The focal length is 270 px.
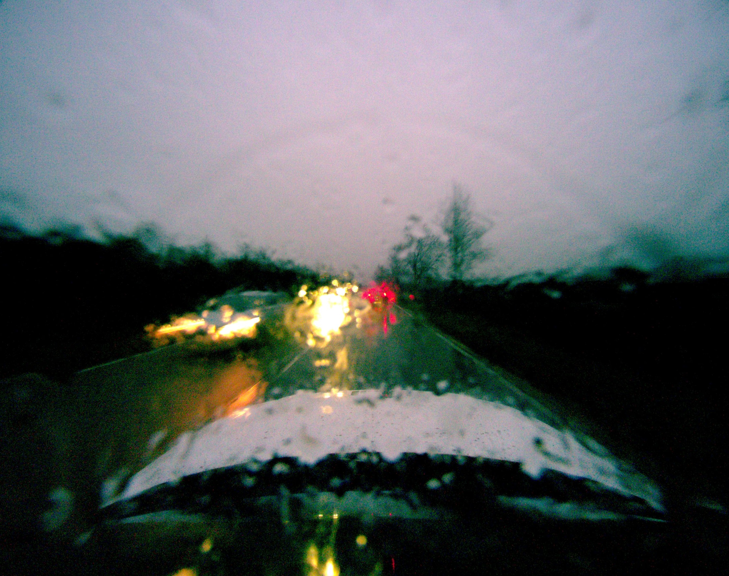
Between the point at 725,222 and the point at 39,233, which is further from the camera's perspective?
the point at 39,233

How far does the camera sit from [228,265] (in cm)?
2136

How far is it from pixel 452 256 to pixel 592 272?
12.1 m

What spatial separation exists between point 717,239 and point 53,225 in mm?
18292

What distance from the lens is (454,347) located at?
7.12 m

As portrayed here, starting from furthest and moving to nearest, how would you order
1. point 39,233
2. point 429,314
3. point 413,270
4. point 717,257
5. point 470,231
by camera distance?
point 413,270 → point 470,231 → point 429,314 → point 39,233 → point 717,257

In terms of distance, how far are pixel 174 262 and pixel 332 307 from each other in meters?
15.3

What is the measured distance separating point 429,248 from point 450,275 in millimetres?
12925

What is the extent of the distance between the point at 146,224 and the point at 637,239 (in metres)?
19.2

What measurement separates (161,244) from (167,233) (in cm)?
63

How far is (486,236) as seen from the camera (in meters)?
18.3

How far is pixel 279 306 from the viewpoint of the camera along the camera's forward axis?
8976 mm

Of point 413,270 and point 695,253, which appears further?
point 413,270

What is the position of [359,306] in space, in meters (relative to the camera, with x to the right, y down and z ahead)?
(-0.74, 1.40, 19.21)

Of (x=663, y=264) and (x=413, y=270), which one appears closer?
(x=663, y=264)

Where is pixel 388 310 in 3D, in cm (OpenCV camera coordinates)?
(132, 166, 1904)

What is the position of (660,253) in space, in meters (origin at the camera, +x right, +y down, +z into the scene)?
(6.49, -0.72, 6.09)

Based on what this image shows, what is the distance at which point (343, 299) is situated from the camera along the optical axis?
2799cm

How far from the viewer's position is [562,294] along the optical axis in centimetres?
859

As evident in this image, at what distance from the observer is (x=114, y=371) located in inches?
206

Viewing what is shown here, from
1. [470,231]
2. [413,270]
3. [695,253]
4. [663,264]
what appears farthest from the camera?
[413,270]

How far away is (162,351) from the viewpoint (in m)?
7.14

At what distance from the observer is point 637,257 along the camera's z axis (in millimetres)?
6162
